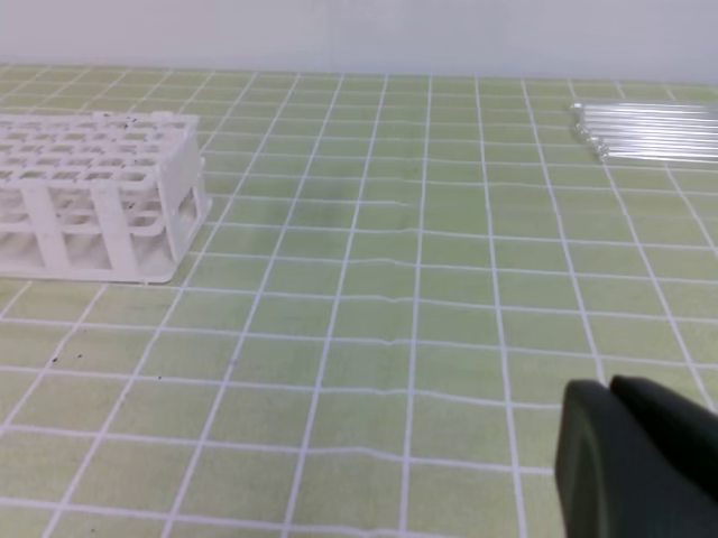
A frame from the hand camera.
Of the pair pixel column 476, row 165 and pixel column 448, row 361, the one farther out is pixel column 476, row 165.
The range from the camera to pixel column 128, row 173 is 15.6 in.
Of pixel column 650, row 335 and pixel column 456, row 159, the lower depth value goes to pixel column 650, row 335.
